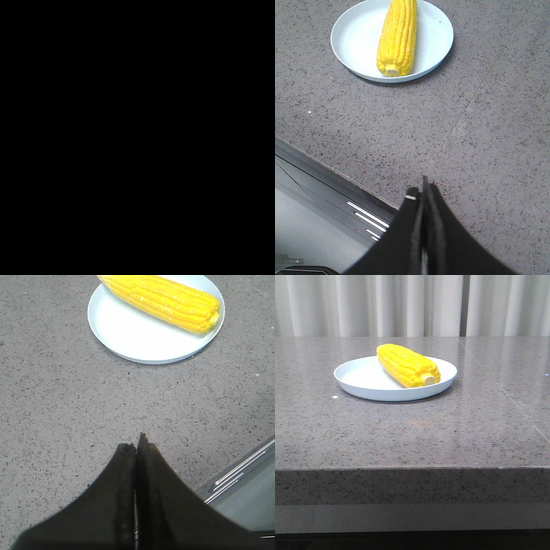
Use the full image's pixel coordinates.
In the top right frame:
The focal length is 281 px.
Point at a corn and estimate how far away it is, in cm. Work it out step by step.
Location: (396, 35)
Edges: (381, 36), (416, 39)
Size in pixels = √((416 - 381)² + (39 - 36)²) = 35 px
Actual size ≈ 4.9 cm
Distance = focal length · actual size / size in pixels = 281 · 4.9 / 35 = 39.3 cm
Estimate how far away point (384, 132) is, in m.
0.359
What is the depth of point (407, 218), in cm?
8.7
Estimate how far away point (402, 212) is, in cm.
9.1
